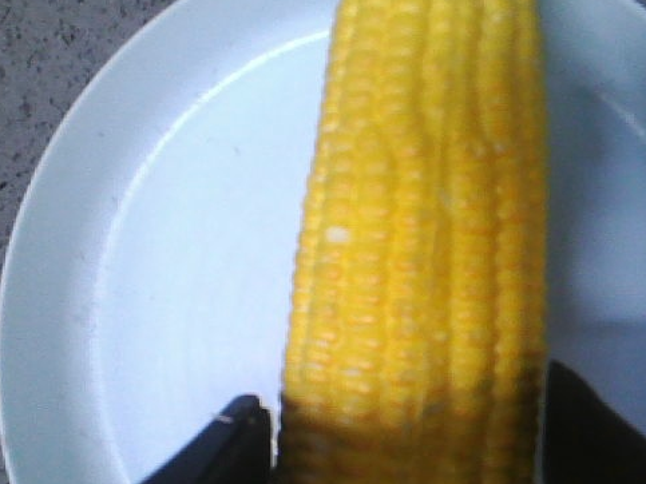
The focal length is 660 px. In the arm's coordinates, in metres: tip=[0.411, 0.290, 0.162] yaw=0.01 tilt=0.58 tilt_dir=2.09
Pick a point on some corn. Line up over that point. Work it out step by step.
Corn: at (415, 354)
Where the gripper would land: (413, 439)
Error right in the image ≈ 0.006 m
Error up in the image ≈ 0.014 m
Image right, in the arm's axes = (cos(yaw), sin(yaw)) = (cos(0.01), sin(0.01)) = (1.000, 0.010)
Image up, in the arm's axes = (-sin(yaw), cos(yaw)) = (-0.010, 1.000)
Move = error right × image right + error up × image up = 0.006 × (1.000, 0.010) + 0.014 × (-0.010, 1.000) = (0.006, 0.014) m
Target = tip + move = (0.411, 0.290) + (0.006, 0.014) = (0.417, 0.304) m
Distance to move = √(0.006² + 0.014²) = 0.015 m
Lined up before the move (within 0.02 m)? 0.015 < 0.02, so yes
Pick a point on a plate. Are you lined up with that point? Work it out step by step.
Plate: at (143, 288)
Where the gripper would land: (413, 439)
Error right in the image ≈ -0.084 m
Error up in the image ≈ 0.034 m
Image right, in the arm's axes = (cos(yaw), sin(yaw)) = (cos(0.01), sin(0.01)) = (1.000, 0.010)
Image up, in the arm's axes = (-sin(yaw), cos(yaw)) = (-0.010, 1.000)
Move = error right × image right + error up × image up = -0.084 × (1.000, 0.010) + 0.034 × (-0.010, 1.000) = (-0.084, 0.033) m
Target = tip + move = (0.411, 0.290) + (-0.084, 0.033) = (0.327, 0.323) m
Distance to move = √((-0.084)² + 0.033²) = 0.090 m
Lined up (within 0.02 m)? 0.090 ≥ 0.02, so no
